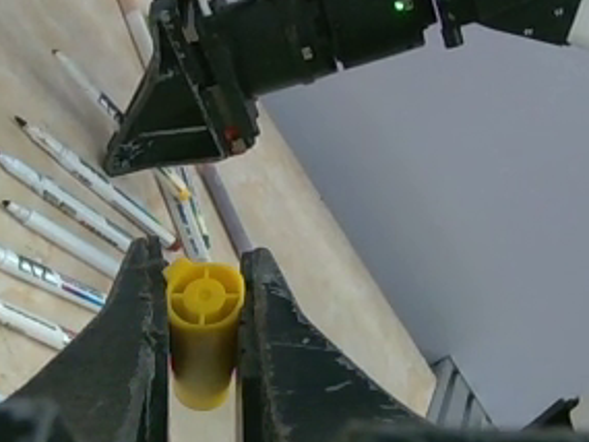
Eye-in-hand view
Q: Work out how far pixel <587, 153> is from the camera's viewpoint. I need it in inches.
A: Roughly 31.7 inches.
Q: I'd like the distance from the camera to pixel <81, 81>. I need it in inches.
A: Approximately 20.9 inches.
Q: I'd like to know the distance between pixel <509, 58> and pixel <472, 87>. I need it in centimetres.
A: About 4.4 centimetres.
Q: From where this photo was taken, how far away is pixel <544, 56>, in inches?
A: It's roughly 31.4 inches from the lens.
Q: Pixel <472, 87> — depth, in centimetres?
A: Approximately 82.1 centimetres.
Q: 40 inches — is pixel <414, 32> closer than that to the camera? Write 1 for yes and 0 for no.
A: 1
